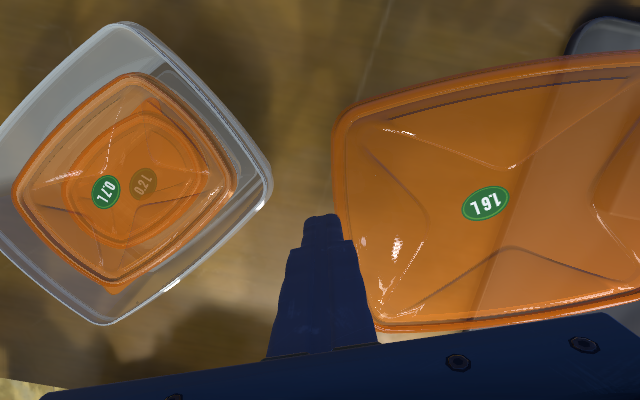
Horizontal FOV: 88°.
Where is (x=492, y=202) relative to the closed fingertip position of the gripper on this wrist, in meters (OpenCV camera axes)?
(0.097, -0.019, -0.014)

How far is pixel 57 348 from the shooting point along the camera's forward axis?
35.2 cm

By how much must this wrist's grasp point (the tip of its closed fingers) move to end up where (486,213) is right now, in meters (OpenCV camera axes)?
(0.095, -0.013, -0.012)

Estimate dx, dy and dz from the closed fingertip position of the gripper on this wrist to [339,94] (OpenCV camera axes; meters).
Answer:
(0.013, -0.108, 0.070)

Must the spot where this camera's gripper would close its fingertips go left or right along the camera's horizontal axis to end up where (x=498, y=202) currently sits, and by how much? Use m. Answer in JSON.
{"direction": "right", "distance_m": 0.101}

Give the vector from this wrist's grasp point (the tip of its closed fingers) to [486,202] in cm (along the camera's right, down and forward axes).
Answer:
(9.4, -1.9, -1.4)

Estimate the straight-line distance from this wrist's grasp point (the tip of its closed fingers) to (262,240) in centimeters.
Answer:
12.2

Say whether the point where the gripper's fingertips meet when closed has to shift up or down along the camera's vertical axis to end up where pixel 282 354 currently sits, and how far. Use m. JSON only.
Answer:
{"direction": "down", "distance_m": 0.022}

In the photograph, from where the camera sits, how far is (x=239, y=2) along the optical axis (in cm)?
26.0

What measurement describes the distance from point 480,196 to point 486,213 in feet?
0.037

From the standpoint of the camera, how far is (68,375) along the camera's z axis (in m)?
0.362

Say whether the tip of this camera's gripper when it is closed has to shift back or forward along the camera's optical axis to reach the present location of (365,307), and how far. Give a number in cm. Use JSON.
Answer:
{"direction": "back", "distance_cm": 10.1}

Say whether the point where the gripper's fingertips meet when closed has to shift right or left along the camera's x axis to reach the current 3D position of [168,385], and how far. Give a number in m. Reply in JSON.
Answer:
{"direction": "left", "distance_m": 0.036}

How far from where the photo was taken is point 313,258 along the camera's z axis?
0.146 metres

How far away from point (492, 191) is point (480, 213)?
14mm

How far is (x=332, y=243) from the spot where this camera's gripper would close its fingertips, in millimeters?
49

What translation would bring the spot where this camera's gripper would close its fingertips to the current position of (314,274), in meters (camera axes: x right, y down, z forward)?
(-0.005, 0.009, -0.074)

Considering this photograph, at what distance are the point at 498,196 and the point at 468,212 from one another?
19mm

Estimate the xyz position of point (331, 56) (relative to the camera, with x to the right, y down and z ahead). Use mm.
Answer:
(9, -116, 269)

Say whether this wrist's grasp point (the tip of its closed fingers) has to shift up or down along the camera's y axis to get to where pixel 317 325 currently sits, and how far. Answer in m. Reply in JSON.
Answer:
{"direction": "down", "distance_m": 0.018}
